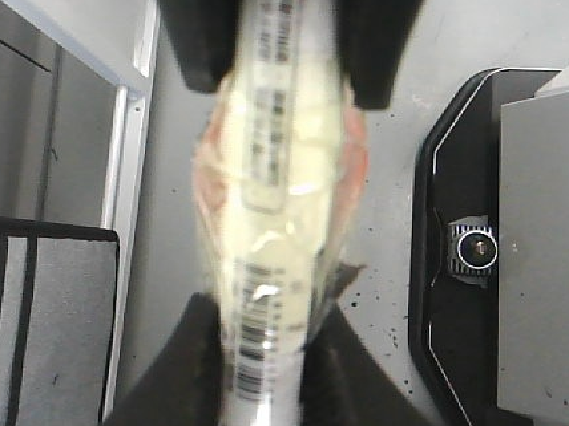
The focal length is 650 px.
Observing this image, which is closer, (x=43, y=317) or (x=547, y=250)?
(x=43, y=317)

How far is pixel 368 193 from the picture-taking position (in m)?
1.005

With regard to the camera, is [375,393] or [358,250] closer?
[375,393]

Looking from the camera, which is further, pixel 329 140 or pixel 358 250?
pixel 358 250

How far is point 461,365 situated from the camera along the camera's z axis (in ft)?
2.840

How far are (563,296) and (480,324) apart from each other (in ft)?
0.634

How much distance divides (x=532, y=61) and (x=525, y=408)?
0.528 m

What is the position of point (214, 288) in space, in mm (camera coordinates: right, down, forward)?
(-11, 12, 102)

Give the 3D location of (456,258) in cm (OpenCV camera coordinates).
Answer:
(21.5, 5.6, 83.6)

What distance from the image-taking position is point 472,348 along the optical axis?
2.816ft

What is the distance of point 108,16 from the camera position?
54.0cm

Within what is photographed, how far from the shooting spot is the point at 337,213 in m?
0.092

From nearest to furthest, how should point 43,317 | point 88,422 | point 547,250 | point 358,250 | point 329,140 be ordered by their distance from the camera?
point 329,140 < point 43,317 < point 88,422 < point 547,250 < point 358,250

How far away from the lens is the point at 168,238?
102.6 cm

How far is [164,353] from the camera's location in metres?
0.092

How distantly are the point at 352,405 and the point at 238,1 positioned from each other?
2.00 inches

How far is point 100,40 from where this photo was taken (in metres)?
0.517

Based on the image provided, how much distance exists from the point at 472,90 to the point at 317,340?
87.1 cm

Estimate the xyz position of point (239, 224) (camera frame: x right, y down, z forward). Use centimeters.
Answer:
(-0.6, 0.2, 9.1)

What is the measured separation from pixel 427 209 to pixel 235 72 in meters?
0.856

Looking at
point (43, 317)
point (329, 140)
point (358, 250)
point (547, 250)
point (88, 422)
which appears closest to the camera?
point (329, 140)

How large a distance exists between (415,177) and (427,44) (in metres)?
0.212

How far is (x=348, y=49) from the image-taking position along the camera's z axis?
78 mm
